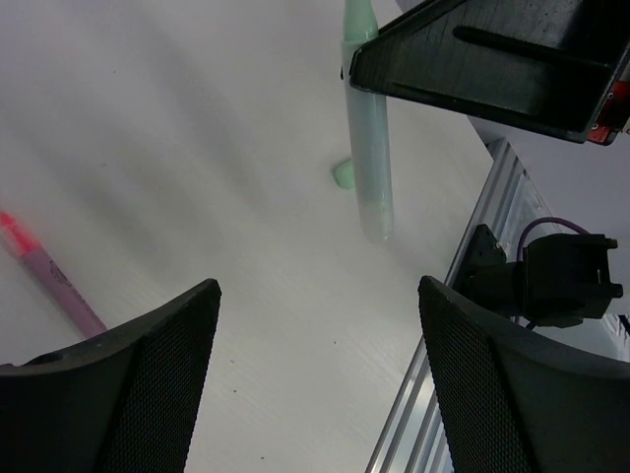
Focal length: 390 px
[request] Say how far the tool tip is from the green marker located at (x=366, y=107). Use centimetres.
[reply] roughly 6.9 cm
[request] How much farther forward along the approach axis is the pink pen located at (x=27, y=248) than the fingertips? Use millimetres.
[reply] Roughly 50 mm.
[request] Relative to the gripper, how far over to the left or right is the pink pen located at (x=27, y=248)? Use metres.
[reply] Best guess: 0.161 m to the left.
